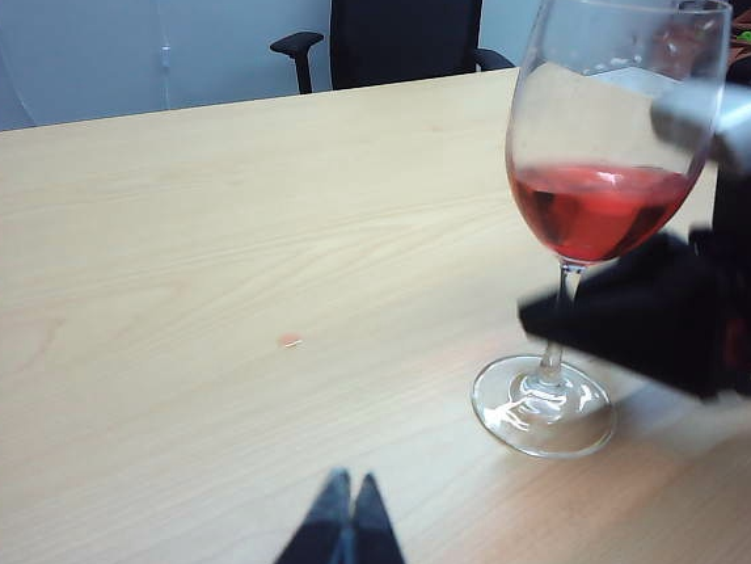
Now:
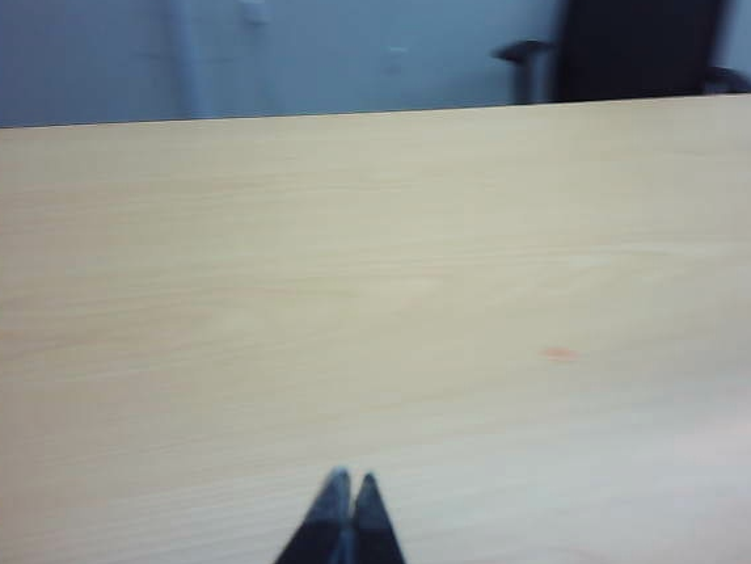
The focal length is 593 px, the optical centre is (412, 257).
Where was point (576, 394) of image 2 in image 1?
[300, 375]
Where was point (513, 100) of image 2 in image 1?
[294, 90]
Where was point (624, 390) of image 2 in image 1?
[347, 361]
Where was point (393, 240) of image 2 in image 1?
[119, 251]
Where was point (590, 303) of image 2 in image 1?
[324, 284]
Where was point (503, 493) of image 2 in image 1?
[215, 490]
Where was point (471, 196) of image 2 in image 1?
[212, 193]
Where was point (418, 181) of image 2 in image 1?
[155, 184]
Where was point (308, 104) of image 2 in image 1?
[69, 111]
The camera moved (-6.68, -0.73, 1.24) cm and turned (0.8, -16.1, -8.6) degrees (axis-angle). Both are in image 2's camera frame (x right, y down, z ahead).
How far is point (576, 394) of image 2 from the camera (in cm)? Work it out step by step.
In image 1: (300, 375)
Lens distortion: small
Corrected for the turn = (300, 375) rotated by (-0.8, 16.1, 8.6) degrees = (451, 376)
Shift in x = 451 − 576 = -125 px
Pixels from centre = 451 − 412 = 39 px
Depth = (focal length × move right − pixels from centre × move ahead) / shift = (593 × (-6.68) − 39 × 1.24) / (-125) = (-3961.24 − 48.36) / (-125) = -4009.6 / (-125) = 32.1 cm
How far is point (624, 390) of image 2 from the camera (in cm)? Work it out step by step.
In image 1: (347, 361)
Lens distortion: small
Corrected for the turn = (347, 361) rotated by (-0.8, 16.1, 8.6) degrees = (499, 372)
Shift in x = 499 − 624 = -125 px
Pixels from centre = 499 − 412 = 87 px
Depth = (focal length × move right − pixels from centre × move ahead) / shift = (593 × (-6.68) − 87 × 1.24) / (-125) = (-3961.24 − 107.88) / (-125) = -4069.12 / (-125) = 32.6 cm
